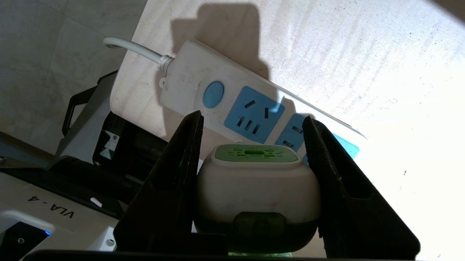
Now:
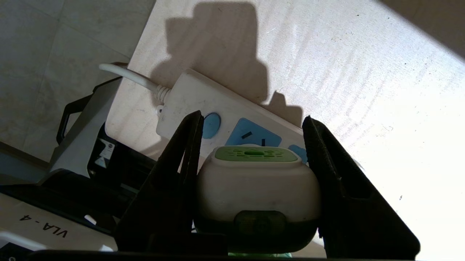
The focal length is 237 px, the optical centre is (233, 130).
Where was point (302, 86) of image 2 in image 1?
[305, 57]
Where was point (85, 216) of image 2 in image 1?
[91, 198]
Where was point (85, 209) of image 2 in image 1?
[91, 193]
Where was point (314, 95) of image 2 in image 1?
[317, 67]
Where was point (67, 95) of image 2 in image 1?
[72, 88]
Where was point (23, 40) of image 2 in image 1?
[29, 34]
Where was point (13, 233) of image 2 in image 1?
[22, 212]
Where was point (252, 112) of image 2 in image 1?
[256, 80]
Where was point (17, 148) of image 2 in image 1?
[24, 141]
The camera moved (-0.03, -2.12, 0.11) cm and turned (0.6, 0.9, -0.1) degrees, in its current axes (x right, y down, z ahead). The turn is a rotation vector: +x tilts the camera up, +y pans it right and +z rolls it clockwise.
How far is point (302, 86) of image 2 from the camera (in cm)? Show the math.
Same point in image 1: (305, 57)
Lens distortion: small
With the camera's turn undone = (305, 57) rotated by (-0.6, -0.9, 0.1) degrees = (301, 60)
Shift in y = 60 - 86 = -26 px
Pixels from centre = 60 - 130 = -70 px
Depth = (focal length · move down - pixels from centre · move ahead) / shift = (237 · (-2.12) - (-70) · 0.11) / (-26) = (-502.44 - (-7.7)) / (-26) = -494.74 / (-26) = 19.0 cm
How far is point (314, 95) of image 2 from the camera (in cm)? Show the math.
Same point in image 1: (317, 67)
Lens distortion: small
With the camera's turn undone = (317, 67) rotated by (-0.6, -0.9, 0.1) degrees = (313, 70)
Shift in y = 70 - 95 = -25 px
Pixels from centre = 70 - 130 = -60 px
Depth = (focal length · move down - pixels from centre · move ahead) / shift = (237 · (-2.12) - (-60) · 0.11) / (-25) = (-502.44 - (-6.6)) / (-25) = -495.84 / (-25) = 19.8 cm
